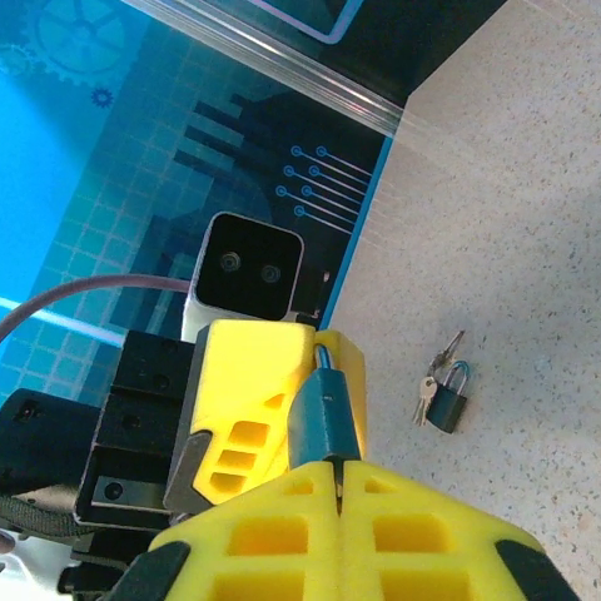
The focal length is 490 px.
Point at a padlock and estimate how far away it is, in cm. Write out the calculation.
Position in the image: (447, 406)
Edges: (437, 426), (468, 365)
Span in the image = sqrt((468 - 437)^2 + (426 - 365)^2) = 68 px
True span: about 5.0 cm
Distance from the camera = focal length * true span / span in the image = 490 * 5.0 / 68 = 36.0 cm
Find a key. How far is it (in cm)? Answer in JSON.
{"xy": [427, 385], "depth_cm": 39.9}
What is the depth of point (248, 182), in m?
0.782
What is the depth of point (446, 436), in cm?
35.5
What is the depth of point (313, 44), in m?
0.750
